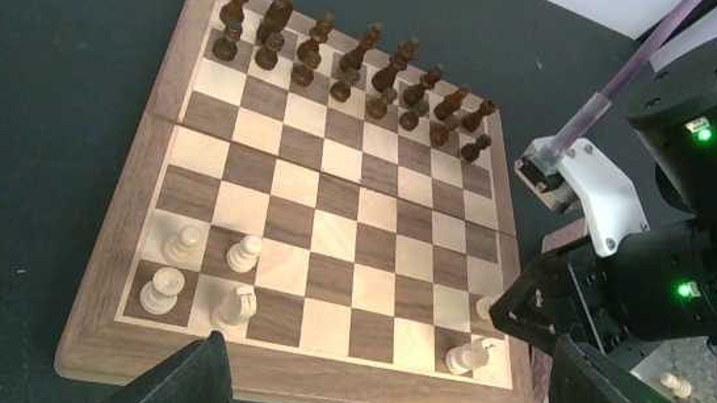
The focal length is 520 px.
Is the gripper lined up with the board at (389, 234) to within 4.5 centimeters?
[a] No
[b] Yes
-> a
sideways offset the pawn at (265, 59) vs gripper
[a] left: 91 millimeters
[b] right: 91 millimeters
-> a
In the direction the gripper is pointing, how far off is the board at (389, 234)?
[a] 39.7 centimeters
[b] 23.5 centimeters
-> b
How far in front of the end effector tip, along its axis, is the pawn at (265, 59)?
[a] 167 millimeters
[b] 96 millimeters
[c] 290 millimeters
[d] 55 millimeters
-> c
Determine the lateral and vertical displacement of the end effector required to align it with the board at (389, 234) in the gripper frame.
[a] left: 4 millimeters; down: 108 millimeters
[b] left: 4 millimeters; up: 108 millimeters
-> a
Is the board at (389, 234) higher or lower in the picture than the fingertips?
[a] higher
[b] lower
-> a
